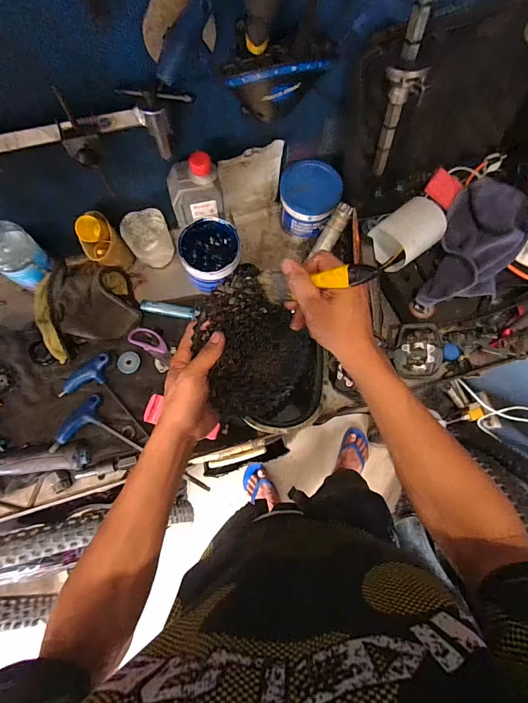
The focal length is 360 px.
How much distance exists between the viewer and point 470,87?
1.775ft

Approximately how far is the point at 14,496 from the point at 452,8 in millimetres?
903

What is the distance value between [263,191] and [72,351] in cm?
43.9

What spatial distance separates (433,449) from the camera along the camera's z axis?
0.36 metres

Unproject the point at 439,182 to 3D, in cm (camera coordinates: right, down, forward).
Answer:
(30.5, -29.4, 62.2)

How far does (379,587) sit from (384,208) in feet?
1.99

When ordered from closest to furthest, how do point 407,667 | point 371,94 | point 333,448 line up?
point 407,667, point 371,94, point 333,448

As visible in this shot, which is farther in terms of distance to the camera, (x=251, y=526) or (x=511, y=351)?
(x=511, y=351)

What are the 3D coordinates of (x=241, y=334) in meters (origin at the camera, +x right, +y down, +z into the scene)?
(-0.027, -0.021, 0.438)

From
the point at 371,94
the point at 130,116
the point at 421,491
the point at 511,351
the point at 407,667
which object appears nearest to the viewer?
the point at 407,667

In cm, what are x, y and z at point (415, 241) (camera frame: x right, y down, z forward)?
(23.7, -17.3, 55.9)

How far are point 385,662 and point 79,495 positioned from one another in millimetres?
513

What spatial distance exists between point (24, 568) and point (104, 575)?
3.517ft

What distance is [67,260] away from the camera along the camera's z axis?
656mm

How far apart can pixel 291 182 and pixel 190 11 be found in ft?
0.98

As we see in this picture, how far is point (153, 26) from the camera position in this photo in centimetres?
37.0

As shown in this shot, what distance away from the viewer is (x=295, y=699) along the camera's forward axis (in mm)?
209

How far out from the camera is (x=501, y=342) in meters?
0.61

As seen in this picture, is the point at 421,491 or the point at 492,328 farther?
the point at 492,328

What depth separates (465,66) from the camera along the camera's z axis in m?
0.50

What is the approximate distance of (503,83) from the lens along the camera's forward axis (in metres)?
0.55

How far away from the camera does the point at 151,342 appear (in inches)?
23.82

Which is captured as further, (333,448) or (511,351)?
(333,448)
